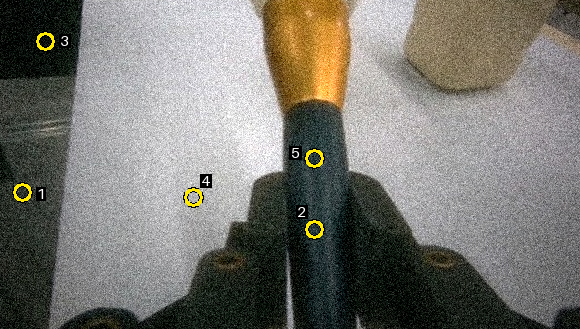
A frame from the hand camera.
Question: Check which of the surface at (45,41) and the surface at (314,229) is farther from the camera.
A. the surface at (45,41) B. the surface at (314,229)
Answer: A

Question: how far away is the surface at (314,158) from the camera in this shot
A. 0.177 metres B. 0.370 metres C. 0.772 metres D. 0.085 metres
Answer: D

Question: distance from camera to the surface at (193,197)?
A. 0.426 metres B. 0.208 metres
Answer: B

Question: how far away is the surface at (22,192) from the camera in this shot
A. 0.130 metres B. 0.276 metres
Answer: B

